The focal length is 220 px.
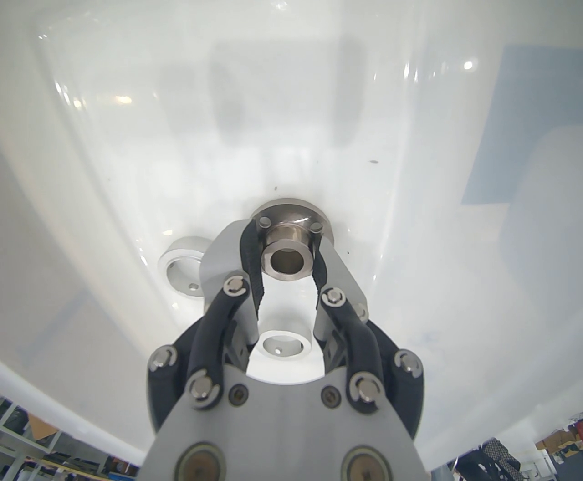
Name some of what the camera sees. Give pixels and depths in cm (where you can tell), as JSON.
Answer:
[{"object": "clear plastic tray", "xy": [91, 136]}, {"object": "steel flanged bushing", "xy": [287, 230], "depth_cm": 12.4}]

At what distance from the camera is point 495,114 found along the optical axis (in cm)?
9.2

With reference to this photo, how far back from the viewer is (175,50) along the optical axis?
8.9cm

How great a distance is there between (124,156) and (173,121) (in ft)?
0.12

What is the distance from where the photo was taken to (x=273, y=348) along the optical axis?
193 mm

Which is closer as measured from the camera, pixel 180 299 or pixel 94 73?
pixel 94 73

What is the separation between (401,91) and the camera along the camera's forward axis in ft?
0.30

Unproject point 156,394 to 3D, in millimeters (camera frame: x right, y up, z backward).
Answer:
(-38, -45, -62)

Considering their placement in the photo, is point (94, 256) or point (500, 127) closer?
point (500, 127)

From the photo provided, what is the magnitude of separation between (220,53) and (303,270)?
0.371 ft

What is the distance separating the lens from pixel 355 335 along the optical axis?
70 millimetres

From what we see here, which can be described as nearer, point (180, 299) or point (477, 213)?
point (477, 213)

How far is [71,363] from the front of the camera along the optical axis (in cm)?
16.0

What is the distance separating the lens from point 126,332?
222mm

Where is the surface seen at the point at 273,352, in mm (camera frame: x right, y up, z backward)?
(-10, -98, -193)

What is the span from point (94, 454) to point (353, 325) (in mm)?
4559

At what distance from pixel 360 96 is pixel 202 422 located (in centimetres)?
13.0

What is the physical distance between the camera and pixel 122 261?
162mm
